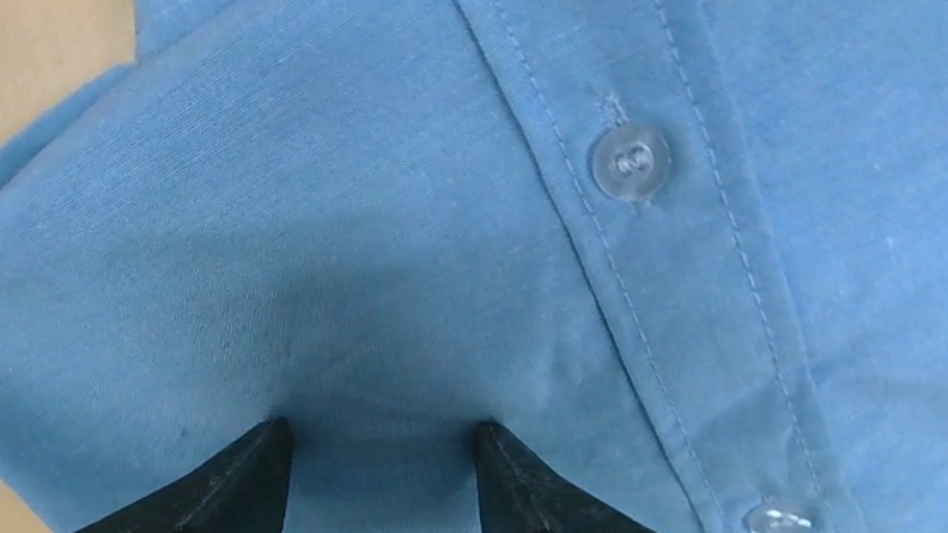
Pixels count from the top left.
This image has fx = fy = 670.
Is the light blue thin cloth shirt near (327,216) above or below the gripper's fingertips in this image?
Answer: above
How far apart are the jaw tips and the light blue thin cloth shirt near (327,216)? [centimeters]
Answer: 5.1
